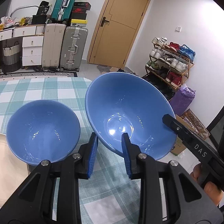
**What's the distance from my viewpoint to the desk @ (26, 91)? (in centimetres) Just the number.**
41.9

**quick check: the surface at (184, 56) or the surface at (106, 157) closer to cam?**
surface at (106, 157)

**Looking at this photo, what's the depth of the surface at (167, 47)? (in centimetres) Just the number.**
139.4

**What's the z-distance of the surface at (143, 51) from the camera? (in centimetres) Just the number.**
233.6

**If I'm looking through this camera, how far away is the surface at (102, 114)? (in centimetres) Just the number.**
20.9

